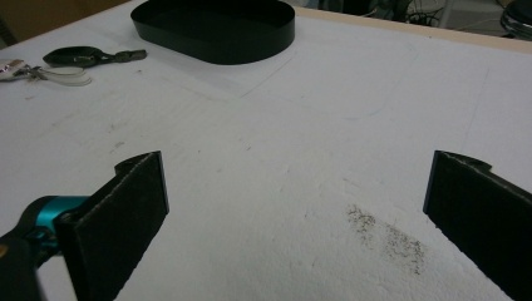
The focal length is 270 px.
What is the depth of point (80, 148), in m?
0.261
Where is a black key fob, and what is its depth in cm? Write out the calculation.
Position in the image: (69, 57)
Edge pixels: (43, 57), (144, 57)
Apparent span = 144 - 43 = 101 px
Actual span ≈ 15.3 cm
Distance = focal length · actual span / apparent span = 270 · 15.3 / 101 = 40.9 cm
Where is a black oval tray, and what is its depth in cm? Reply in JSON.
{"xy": [213, 24], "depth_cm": 45.1}
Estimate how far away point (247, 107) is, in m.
0.280
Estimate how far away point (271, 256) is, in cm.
16.9
